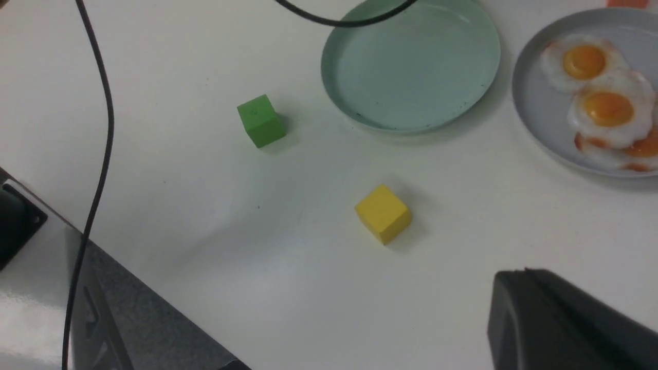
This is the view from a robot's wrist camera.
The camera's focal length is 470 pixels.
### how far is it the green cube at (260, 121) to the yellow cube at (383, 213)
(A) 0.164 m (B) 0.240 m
(A) 0.164 m

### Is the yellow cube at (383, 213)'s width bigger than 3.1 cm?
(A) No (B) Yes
(B) Yes

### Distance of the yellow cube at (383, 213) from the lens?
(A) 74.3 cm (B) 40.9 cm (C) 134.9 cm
(B) 40.9 cm

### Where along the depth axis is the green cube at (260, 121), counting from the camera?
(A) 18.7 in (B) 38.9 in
(A) 18.7 in

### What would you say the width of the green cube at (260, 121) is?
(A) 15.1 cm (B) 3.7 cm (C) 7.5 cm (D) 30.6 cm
(B) 3.7 cm

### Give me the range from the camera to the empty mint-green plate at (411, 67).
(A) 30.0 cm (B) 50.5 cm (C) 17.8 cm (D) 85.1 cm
(B) 50.5 cm

